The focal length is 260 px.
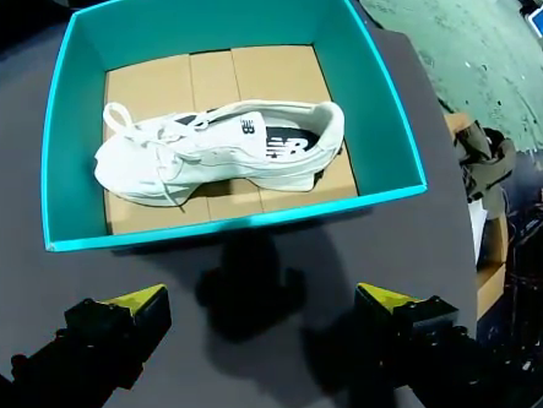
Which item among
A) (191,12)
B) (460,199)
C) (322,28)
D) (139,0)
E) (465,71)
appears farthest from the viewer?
(465,71)

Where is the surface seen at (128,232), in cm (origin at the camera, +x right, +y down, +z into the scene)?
(-18.5, 3.8, 30.0)

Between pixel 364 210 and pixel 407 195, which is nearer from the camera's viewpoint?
pixel 407 195

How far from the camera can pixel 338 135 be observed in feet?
0.796

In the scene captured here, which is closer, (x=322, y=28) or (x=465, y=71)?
(x=322, y=28)

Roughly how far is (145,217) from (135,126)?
0.380 feet

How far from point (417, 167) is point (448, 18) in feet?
9.475

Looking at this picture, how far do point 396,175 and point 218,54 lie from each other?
0.316 m

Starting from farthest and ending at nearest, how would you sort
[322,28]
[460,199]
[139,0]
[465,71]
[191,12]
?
[465,71]
[460,199]
[322,28]
[191,12]
[139,0]

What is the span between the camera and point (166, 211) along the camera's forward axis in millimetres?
313

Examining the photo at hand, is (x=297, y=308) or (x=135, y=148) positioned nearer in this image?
(x=135, y=148)

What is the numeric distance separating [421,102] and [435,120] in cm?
4.8

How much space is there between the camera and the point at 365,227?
36.4 centimetres

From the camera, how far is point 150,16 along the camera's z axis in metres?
0.250

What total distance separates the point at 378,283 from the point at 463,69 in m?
2.291

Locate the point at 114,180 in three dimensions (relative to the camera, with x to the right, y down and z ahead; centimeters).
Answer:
(-17.4, -2.5, 25.1)

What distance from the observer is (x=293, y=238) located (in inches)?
13.47

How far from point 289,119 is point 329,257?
0.190 meters

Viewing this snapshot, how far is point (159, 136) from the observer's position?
0.803 feet

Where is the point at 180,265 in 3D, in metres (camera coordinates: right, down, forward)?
(-0.115, 0.079, 0.311)

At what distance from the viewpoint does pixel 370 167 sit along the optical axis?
0.320 metres

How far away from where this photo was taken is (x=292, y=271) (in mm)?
335

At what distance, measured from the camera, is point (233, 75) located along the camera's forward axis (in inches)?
14.02
